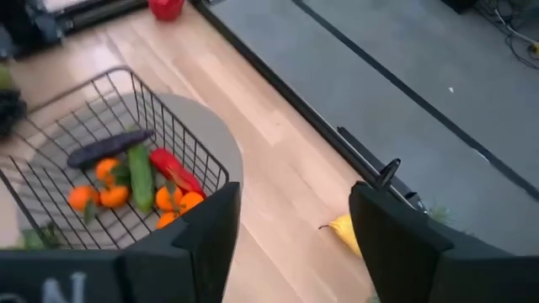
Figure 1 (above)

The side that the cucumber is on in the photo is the left.
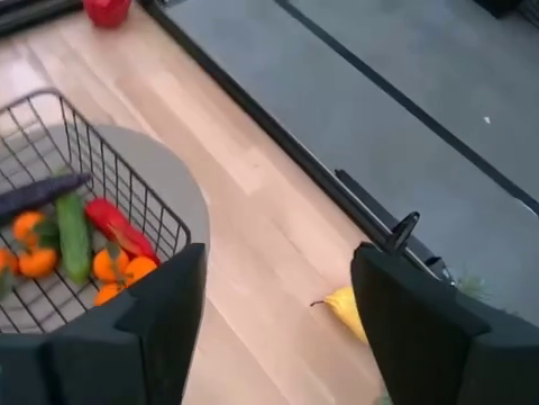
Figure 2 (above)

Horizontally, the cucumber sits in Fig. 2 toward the left.
